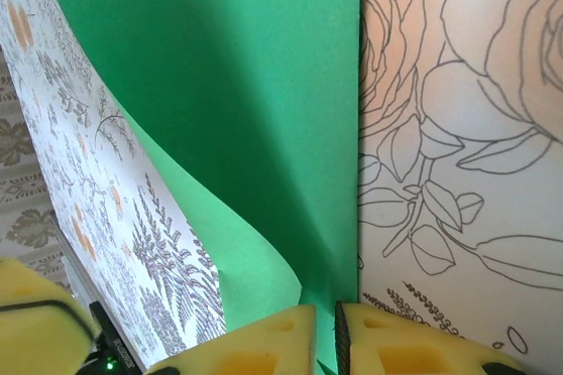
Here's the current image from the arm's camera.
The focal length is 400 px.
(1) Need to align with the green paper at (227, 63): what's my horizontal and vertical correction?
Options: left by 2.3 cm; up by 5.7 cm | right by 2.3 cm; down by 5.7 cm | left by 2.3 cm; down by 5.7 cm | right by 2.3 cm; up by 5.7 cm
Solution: left by 2.3 cm; up by 5.7 cm
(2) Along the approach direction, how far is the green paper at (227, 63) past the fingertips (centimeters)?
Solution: 1.9 cm
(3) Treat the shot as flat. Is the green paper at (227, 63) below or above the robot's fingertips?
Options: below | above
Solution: above
